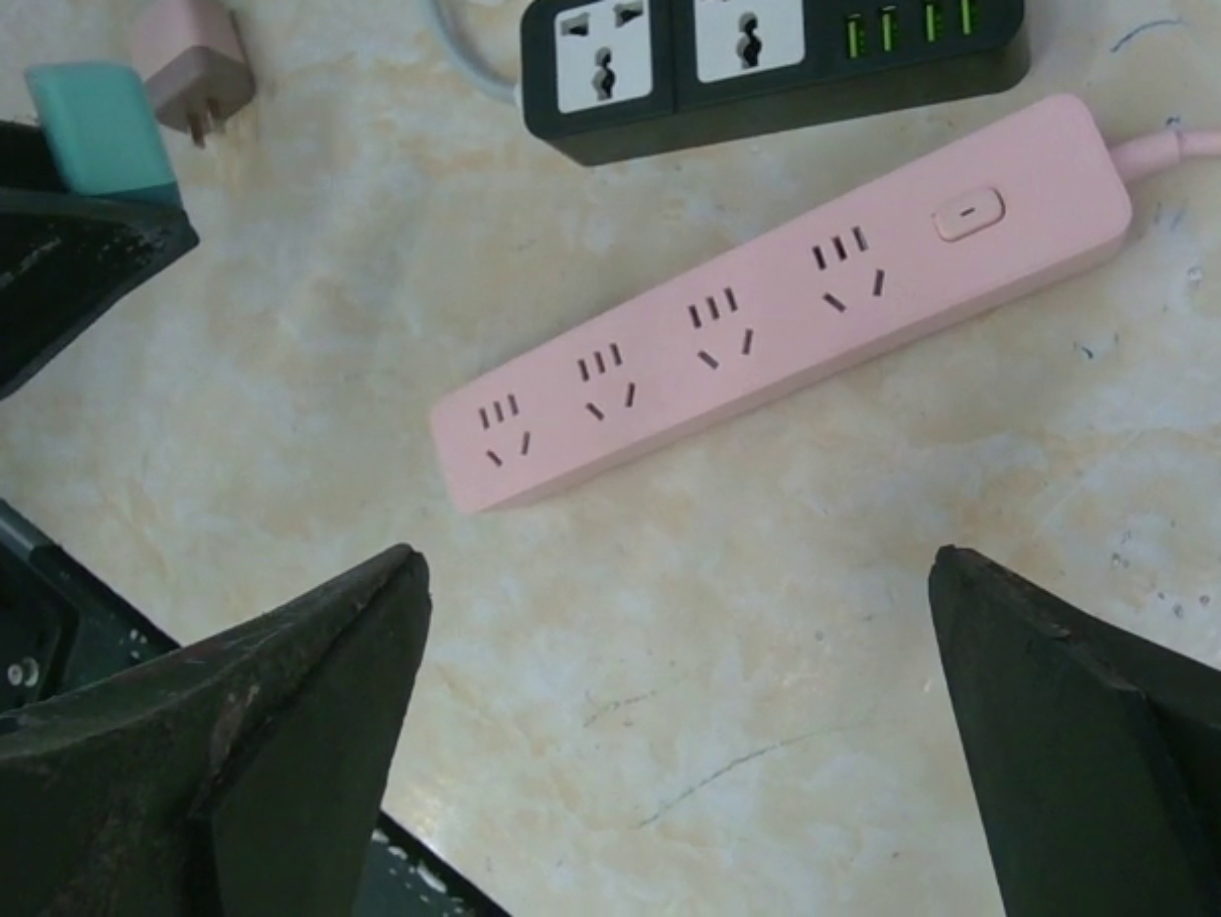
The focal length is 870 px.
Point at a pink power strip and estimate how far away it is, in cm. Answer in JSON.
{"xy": [994, 216], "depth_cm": 23.4}
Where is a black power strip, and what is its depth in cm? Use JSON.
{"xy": [728, 45], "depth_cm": 26.3}
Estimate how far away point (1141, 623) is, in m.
0.249
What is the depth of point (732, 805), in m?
0.295
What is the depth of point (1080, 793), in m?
0.092
